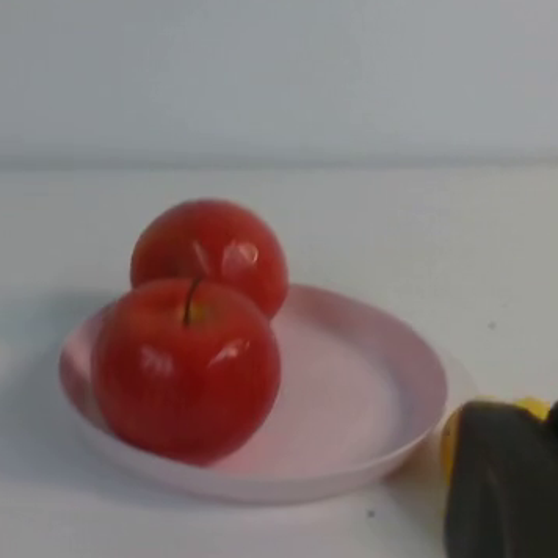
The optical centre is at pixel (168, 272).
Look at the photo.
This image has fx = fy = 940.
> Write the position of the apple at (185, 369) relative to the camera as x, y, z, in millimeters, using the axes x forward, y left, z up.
[370, -7, -38]
